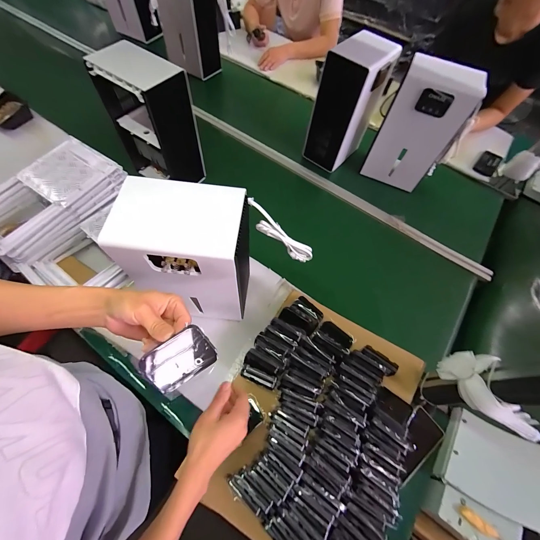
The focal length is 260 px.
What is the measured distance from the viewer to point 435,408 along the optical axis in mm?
614

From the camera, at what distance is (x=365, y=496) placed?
18.98 inches

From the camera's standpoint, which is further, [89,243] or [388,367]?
[89,243]

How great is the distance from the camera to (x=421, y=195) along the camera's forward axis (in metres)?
1.13

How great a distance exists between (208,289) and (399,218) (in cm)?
73.7

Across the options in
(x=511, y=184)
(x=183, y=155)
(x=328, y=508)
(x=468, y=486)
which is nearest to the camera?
(x=328, y=508)

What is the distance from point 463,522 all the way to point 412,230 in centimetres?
74.4

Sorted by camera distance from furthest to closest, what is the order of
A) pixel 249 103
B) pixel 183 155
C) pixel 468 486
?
pixel 249 103
pixel 183 155
pixel 468 486

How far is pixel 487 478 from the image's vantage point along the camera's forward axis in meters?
0.56

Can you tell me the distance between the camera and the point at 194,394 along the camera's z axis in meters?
0.60

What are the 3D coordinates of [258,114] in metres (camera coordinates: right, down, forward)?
(-0.055, -0.768, 1.261)

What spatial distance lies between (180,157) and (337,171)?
59.7 cm

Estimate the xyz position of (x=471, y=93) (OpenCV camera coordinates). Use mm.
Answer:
(540, -473, 684)

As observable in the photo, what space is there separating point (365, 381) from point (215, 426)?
34.8 centimetres

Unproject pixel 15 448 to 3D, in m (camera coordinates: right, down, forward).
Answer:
(-0.198, 0.139, 0.199)

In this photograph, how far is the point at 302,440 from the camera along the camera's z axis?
1.700ft

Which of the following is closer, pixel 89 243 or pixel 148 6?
pixel 89 243

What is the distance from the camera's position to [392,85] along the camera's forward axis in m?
1.23

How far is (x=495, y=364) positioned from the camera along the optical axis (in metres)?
0.44

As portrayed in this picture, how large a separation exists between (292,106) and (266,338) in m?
1.16

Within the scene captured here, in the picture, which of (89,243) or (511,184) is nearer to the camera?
(89,243)

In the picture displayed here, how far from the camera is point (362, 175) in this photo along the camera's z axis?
103.0 cm

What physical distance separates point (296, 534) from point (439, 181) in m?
1.26
